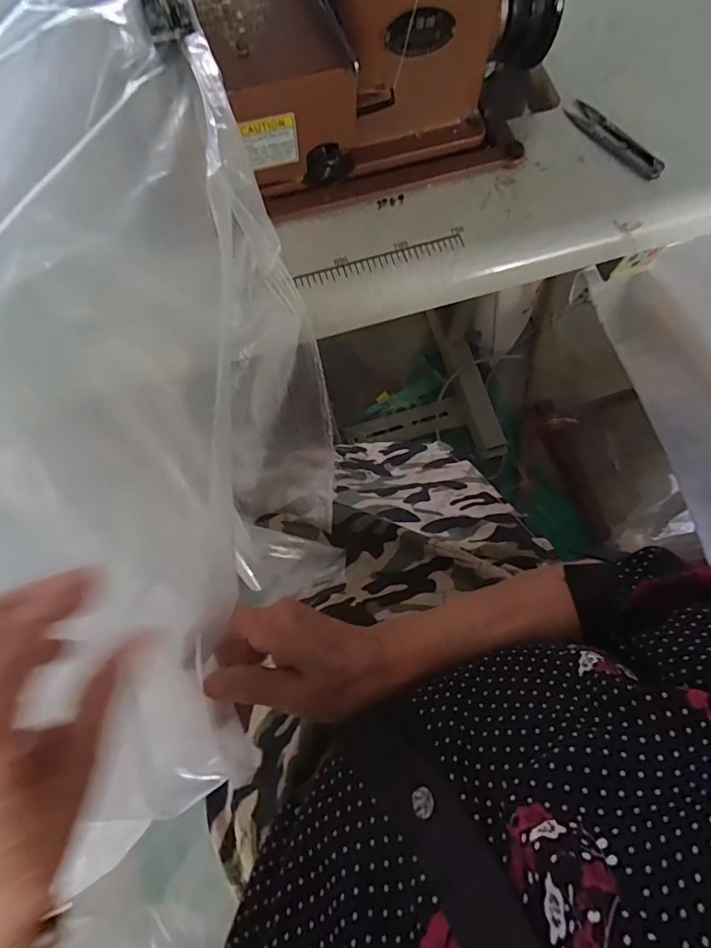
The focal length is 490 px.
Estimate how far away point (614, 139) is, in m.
0.43
